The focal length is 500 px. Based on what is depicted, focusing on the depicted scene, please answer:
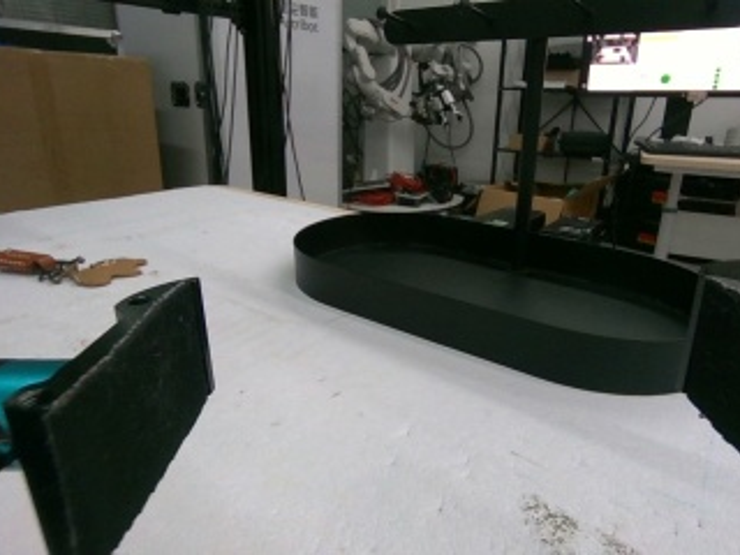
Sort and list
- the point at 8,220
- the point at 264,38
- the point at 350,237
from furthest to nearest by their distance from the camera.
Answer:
1. the point at 264,38
2. the point at 8,220
3. the point at 350,237

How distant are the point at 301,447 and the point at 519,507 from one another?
3.31 inches

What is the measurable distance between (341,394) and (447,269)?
0.19m

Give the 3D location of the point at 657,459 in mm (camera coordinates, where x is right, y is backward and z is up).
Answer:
(111, -189, -70)

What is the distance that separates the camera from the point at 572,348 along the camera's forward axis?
0.770 ft

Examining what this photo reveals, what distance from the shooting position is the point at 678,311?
313 mm

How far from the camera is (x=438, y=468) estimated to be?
0.19 m

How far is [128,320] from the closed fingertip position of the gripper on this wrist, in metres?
0.06

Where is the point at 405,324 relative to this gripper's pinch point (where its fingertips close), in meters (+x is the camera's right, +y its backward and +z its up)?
(0.008, -0.182, -0.021)

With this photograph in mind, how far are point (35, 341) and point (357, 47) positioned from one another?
9.441ft

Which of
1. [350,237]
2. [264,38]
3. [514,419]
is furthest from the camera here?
[264,38]

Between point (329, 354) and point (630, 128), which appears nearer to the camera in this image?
point (329, 354)

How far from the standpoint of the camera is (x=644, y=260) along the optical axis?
0.34 meters

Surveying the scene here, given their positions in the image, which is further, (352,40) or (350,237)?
(352,40)

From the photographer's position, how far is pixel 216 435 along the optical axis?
0.679 ft

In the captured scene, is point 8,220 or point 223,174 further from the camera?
point 223,174

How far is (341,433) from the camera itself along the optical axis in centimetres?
20.7

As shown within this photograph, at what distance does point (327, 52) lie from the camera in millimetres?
2441

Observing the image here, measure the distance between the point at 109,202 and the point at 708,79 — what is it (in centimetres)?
162.8

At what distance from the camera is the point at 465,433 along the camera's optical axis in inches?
8.10

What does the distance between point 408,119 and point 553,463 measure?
3320 mm

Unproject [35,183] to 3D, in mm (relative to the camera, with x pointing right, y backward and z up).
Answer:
(-1126, -1733, 317)

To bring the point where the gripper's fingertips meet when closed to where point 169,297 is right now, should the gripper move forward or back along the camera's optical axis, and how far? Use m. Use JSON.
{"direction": "back", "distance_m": 0.031}

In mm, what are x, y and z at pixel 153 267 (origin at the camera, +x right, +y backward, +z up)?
(-172, -407, 8)

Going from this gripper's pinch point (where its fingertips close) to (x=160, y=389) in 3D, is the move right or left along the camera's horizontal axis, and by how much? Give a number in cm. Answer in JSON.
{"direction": "left", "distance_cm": 4.5}

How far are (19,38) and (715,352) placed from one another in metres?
2.69

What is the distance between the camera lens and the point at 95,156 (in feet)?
6.04
